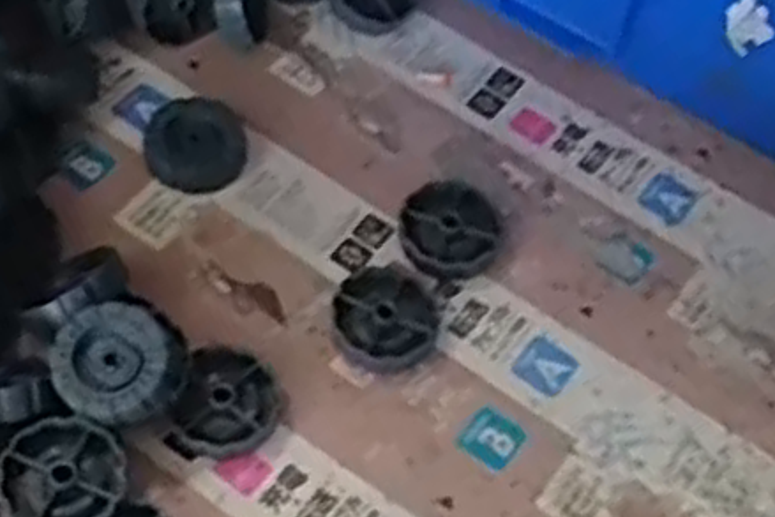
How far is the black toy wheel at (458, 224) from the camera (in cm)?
46.9
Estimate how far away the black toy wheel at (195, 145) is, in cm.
48.3
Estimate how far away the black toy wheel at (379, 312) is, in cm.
44.9
